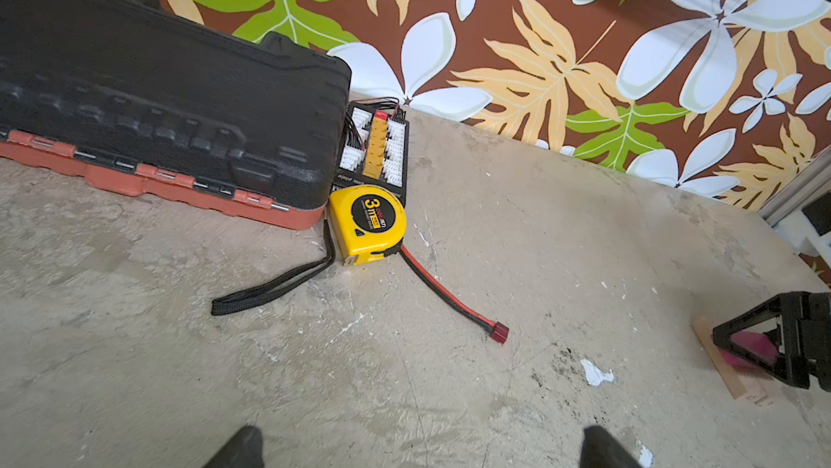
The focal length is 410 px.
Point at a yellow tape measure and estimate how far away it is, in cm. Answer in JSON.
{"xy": [369, 221], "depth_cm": 31.4}
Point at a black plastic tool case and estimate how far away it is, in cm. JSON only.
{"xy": [47, 60], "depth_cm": 25.5}
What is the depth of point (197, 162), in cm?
26.3
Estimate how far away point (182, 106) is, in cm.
27.2
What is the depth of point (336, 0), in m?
0.473
